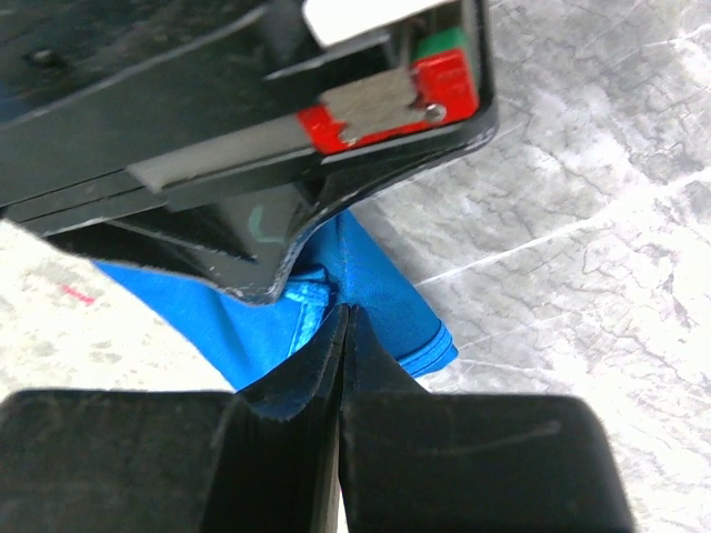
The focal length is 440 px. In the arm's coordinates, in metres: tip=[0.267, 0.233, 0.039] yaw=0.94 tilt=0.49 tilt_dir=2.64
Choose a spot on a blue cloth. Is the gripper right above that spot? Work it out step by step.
Blue cloth: at (341, 267)
Spot straight below the gripper: (356, 284)
Gap right in the picture ≈ -0.003 m
Gap up in the picture ≈ 0.016 m
Picture right, in the arm's axes = (cos(yaw), sin(yaw)) = (cos(0.94), sin(0.94)) = (0.590, 0.808)
Picture up, in the arm's axes = (-sin(yaw), cos(yaw)) = (-0.808, 0.590)
Move = gap right × picture right + gap up × picture up = -0.003 × (0.590, 0.808) + 0.016 × (-0.808, 0.590) = (-0.015, 0.007) m
New position = tip + move = (0.267, 0.233) + (-0.015, 0.007) = (0.252, 0.240) m
Length of the move = √((-0.015)² + 0.007²) = 0.017 m
Lined up (within 0.02 m)? 0.017 < 0.02, so yes
